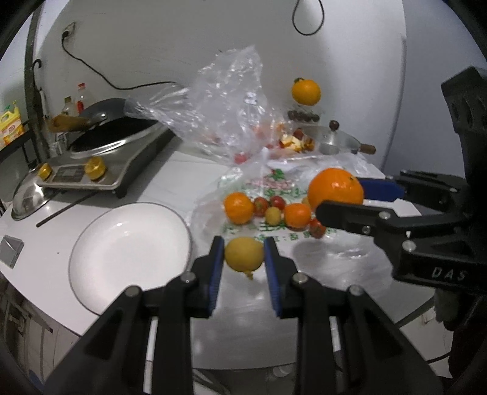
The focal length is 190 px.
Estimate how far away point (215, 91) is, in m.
0.332
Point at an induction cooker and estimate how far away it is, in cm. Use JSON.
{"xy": [100, 164], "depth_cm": 23.7}
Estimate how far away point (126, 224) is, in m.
0.238
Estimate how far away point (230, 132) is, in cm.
38.4
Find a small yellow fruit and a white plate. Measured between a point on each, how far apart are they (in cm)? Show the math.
Small yellow fruit: at (244, 254), depth ~ 11.0 cm
White plate: at (91, 273), depth ~ 16.6 cm
Difference across the image ~ 20.6 cm
Depth difference = 16.6 - 11.0 = 5.6 cm
Straight-line distance = sqrt(difference across the image**2 + depth difference**2) = sqrt(20.6**2 + 5.6**2) = 21.3 cm
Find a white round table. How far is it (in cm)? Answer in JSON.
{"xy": [237, 334], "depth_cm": 14.5}
